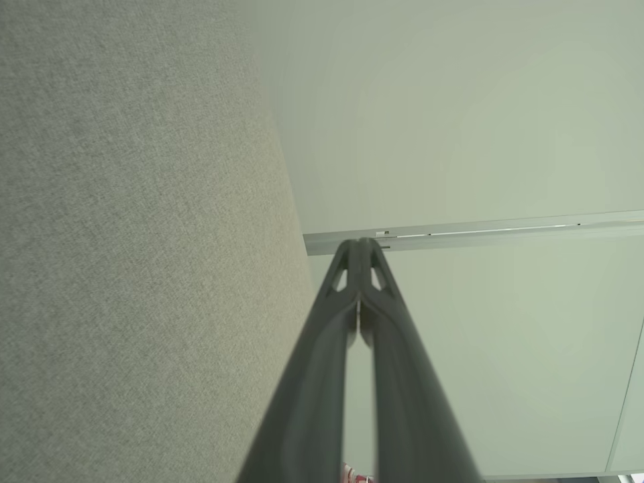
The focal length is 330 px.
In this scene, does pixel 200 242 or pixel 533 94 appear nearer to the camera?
pixel 200 242

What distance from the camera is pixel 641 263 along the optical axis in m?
0.774

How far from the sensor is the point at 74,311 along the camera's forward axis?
0.171 meters

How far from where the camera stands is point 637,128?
63.7cm

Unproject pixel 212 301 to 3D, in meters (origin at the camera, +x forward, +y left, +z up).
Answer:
(0.276, 0.089, -0.049)

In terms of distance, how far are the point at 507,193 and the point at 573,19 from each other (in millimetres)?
379

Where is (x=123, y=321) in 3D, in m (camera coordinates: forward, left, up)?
(0.197, 0.114, -0.046)

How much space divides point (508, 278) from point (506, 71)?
551mm

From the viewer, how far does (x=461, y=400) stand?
1140 millimetres

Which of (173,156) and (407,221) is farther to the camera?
(407,221)

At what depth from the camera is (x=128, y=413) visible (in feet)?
0.655

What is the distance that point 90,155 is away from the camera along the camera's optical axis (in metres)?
0.179

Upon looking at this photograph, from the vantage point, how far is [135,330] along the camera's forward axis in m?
0.205

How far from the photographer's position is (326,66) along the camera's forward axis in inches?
27.64

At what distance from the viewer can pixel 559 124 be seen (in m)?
0.669

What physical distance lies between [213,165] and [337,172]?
56.2cm

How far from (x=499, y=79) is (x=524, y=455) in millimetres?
1413

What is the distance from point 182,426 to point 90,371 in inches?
3.58

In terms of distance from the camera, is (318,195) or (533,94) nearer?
(533,94)

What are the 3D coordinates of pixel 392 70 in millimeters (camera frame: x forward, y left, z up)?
(681, -154, 372)

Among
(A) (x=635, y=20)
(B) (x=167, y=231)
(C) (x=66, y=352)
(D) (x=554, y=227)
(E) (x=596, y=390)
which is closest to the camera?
(C) (x=66, y=352)

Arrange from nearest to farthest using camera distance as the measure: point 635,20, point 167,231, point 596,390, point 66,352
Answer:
point 66,352
point 167,231
point 635,20
point 596,390

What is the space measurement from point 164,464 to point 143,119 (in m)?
0.229
